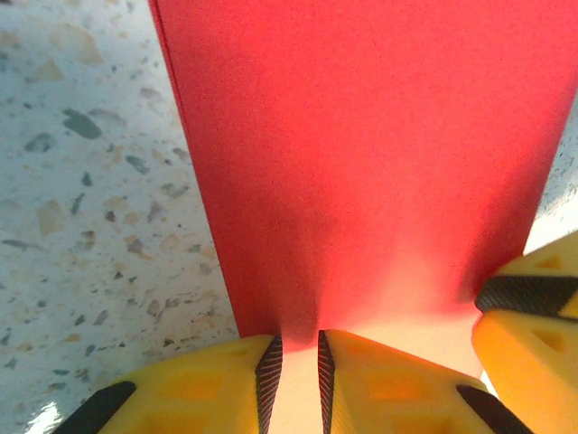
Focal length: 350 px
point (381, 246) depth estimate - 8.8 cm
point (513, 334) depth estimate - 8.0 cm
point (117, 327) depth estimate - 6.6 cm
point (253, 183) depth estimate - 6.7 cm
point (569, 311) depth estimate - 8.3 cm
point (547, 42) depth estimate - 7.7 cm
